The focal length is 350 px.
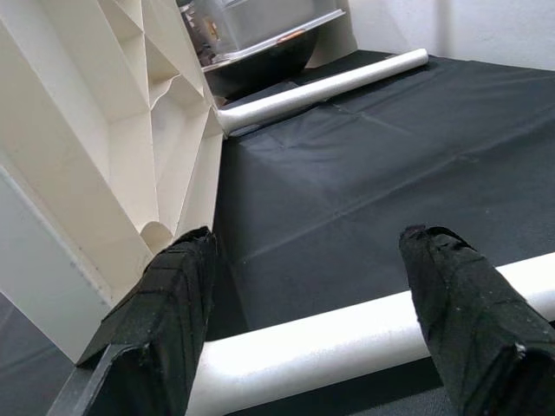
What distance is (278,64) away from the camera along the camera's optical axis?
2.781ft

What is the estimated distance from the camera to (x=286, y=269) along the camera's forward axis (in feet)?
0.942

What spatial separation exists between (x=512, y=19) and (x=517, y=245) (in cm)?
42.6

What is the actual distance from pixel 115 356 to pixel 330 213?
28.7 centimetres

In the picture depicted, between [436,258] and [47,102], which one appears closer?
[436,258]

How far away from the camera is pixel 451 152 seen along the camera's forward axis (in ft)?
1.176

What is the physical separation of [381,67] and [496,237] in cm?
45.2

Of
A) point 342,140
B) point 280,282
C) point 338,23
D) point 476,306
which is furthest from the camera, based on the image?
point 338,23

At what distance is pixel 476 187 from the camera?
0.298 meters

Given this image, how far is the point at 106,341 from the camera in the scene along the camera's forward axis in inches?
2.44

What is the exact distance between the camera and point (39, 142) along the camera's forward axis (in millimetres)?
130

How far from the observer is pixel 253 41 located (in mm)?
807

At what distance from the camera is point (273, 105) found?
624 mm

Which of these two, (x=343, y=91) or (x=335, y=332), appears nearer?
(x=335, y=332)

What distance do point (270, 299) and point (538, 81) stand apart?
42.9 cm

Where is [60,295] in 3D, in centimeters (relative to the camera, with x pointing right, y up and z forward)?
(-8.9, -3.8, 14.2)

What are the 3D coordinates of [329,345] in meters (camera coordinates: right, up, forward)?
(0.026, -0.071, 0.173)

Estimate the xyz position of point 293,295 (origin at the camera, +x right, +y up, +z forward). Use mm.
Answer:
(12, -70, 259)

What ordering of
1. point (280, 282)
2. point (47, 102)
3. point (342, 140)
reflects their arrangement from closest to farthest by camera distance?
point (47, 102) → point (280, 282) → point (342, 140)

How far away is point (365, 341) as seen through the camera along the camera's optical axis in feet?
0.560

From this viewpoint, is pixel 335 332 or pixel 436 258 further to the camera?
pixel 335 332

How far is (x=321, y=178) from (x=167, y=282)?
337 millimetres

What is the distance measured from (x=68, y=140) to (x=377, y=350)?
0.166 m
